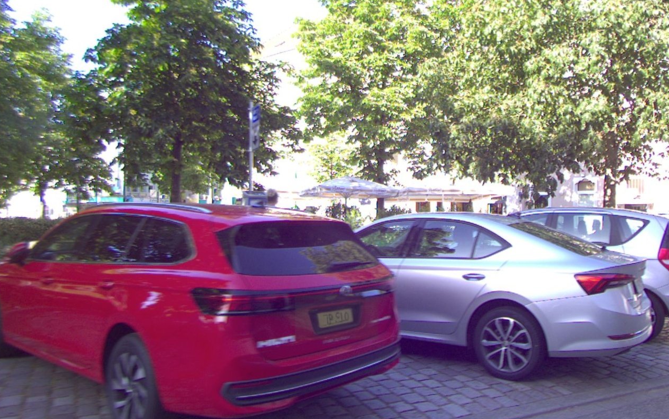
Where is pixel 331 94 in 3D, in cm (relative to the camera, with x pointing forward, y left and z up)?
(2185, 9, 462)

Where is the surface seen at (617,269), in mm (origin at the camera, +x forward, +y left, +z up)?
(4343, -2462, -504)

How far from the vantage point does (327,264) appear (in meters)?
3.36

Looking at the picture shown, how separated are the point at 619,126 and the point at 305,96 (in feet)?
35.2

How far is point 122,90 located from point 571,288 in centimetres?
1135

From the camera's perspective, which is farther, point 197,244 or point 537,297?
point 537,297

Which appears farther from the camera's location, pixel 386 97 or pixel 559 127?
pixel 386 97

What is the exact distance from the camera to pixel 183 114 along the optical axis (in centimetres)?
1327

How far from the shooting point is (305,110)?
18.7 metres

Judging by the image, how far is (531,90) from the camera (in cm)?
914

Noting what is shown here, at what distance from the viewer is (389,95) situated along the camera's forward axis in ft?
59.2

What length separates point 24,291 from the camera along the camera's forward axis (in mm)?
4516

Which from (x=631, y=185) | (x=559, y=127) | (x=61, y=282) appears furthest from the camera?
(x=631, y=185)

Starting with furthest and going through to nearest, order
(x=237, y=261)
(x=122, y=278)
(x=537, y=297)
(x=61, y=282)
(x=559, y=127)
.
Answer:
(x=559, y=127)
(x=537, y=297)
(x=61, y=282)
(x=122, y=278)
(x=237, y=261)

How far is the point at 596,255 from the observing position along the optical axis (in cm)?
429

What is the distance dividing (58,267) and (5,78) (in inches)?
878

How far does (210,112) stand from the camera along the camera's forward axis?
47.0ft

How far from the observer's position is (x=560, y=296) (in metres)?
4.26

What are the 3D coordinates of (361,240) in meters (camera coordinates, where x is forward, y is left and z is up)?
(3.92, -0.21, -0.23)

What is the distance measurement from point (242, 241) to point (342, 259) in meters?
0.70

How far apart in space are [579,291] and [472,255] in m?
0.99

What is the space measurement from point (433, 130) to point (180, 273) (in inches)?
325

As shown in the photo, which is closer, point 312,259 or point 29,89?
point 312,259
